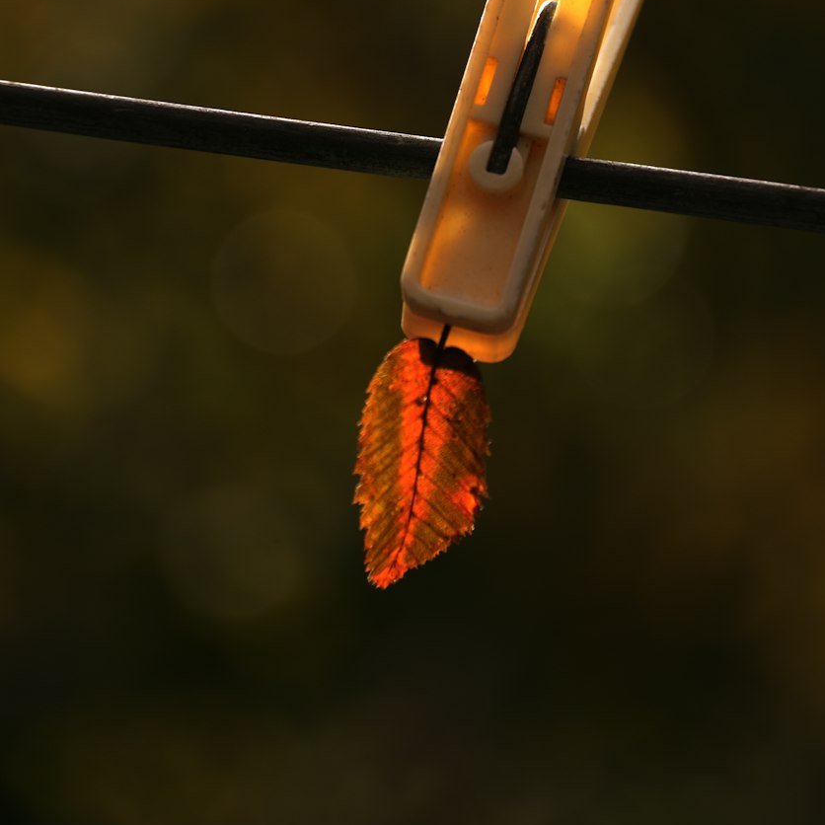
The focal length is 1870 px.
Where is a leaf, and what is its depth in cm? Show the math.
Location: (419, 456)
Edge pixels: (396, 581), (437, 345)
Apparent span = √((437 - 396)² + (581 - 345)²) = 240 px
Real span ≈ 3.1 cm
Distance = focal length · real span / apparent span = 1870 · 3.1 / 240 = 24.2 cm
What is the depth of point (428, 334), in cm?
24.1
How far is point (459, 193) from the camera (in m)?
0.242
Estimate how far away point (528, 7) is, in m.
0.247
